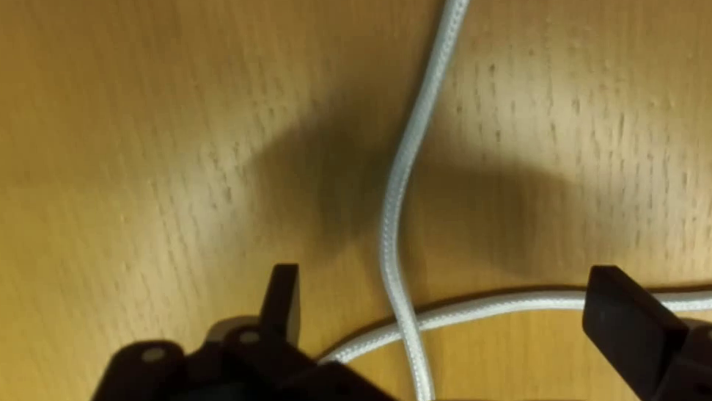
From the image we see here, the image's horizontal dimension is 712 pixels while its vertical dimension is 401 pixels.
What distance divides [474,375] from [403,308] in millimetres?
43

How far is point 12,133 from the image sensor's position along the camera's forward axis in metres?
0.17

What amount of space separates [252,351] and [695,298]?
0.531ft

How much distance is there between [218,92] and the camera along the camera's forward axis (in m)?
0.17

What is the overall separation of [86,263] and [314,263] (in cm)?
8.0

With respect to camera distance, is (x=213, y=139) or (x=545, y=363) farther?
(x=545, y=363)

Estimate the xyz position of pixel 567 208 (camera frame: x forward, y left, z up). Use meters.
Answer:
(0.181, -0.070, -0.003)

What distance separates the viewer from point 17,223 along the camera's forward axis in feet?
0.59

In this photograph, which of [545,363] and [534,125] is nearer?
[534,125]

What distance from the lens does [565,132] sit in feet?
0.56

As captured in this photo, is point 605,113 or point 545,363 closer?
point 605,113

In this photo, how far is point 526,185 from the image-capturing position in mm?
177

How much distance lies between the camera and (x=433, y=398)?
0.20 m

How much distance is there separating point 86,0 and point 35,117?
41 mm

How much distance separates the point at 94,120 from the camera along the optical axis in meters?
0.17

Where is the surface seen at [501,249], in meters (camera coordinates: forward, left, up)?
(0.185, -0.050, -0.017)

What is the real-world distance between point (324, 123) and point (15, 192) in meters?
0.10

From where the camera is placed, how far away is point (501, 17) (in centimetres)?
16.0

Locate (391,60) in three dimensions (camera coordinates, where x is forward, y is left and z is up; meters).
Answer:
(0.163, -0.011, 0.042)

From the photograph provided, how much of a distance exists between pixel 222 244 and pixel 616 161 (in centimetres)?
13.2

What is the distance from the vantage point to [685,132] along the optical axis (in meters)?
0.17
